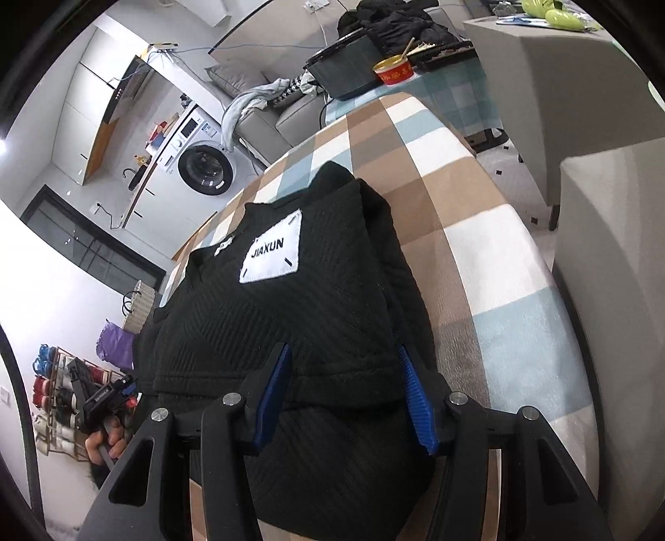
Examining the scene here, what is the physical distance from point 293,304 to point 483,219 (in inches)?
5.23

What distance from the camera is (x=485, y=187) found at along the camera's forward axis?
155 mm

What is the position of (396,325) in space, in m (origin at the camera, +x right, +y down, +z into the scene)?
(0.026, 0.019, 0.125)

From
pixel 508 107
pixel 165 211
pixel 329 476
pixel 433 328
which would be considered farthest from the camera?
pixel 165 211

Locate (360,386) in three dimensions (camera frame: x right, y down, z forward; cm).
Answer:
(0.8, 4.5, 11.0)

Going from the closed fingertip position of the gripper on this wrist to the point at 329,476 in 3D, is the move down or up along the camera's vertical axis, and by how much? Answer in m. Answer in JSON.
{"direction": "down", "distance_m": 0.053}

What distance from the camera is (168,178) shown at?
1848 millimetres

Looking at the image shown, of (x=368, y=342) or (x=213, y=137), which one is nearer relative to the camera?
(x=368, y=342)

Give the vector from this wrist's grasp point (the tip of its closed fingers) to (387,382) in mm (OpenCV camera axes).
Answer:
(18, 5, -23)

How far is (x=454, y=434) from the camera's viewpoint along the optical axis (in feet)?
0.20

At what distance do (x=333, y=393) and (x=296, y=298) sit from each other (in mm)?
60

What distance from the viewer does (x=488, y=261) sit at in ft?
0.43

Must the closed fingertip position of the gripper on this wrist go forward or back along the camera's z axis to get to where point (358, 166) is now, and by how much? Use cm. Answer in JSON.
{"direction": "forward", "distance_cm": 13.7}

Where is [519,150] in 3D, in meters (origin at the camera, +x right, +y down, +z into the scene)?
(0.478, -0.375, 0.494)

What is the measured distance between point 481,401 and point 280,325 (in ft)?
0.38

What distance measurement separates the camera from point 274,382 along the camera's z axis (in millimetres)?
88

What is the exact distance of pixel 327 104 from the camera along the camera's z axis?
0.86 meters

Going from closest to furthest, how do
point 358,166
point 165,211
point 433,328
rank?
1. point 433,328
2. point 358,166
3. point 165,211

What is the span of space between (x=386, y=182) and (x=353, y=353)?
0.17 metres

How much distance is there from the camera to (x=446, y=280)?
0.14m

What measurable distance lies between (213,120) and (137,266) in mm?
2142

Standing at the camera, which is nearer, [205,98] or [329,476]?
[329,476]

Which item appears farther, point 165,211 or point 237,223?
point 165,211

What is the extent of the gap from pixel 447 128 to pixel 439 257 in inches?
6.50

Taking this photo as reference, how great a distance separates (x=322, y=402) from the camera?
11.5 centimetres

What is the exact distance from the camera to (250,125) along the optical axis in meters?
1.30

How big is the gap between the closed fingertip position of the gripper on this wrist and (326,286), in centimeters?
4.1
